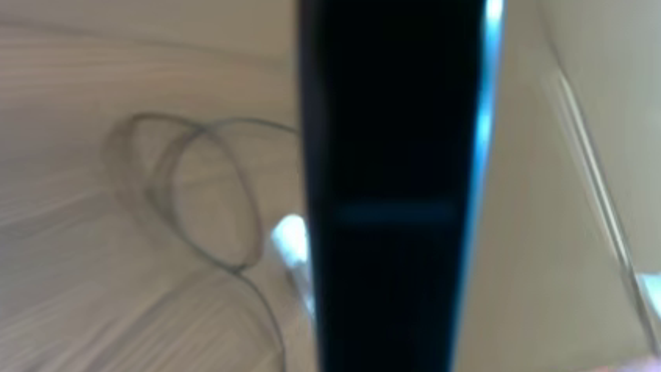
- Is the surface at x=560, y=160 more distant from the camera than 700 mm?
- yep
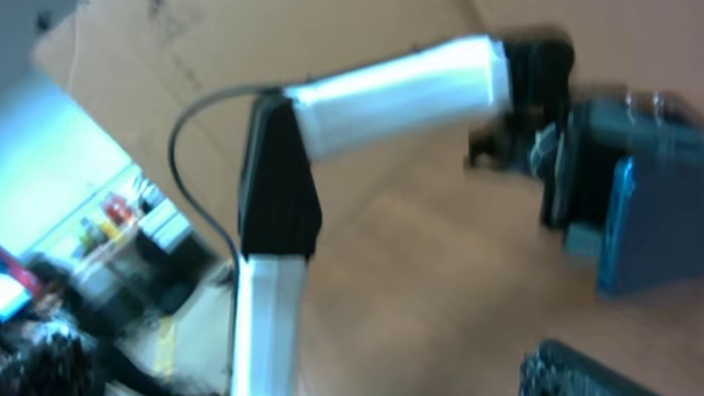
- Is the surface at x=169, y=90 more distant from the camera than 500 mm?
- yep
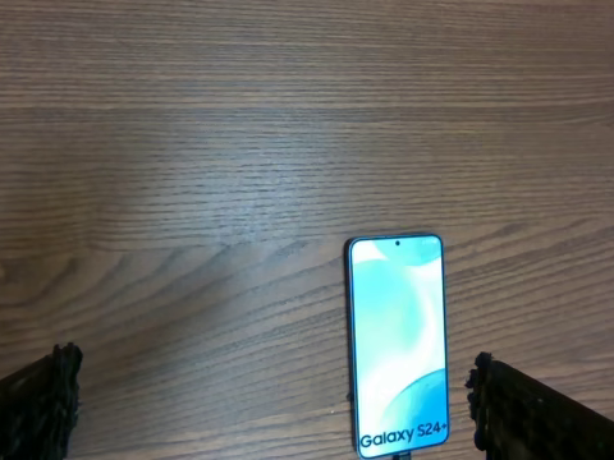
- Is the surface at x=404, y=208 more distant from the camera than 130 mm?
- yep
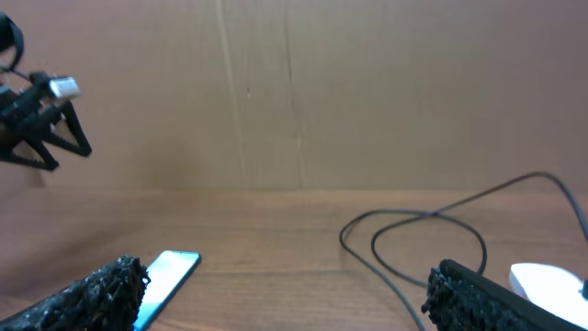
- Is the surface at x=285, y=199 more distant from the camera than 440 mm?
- yep
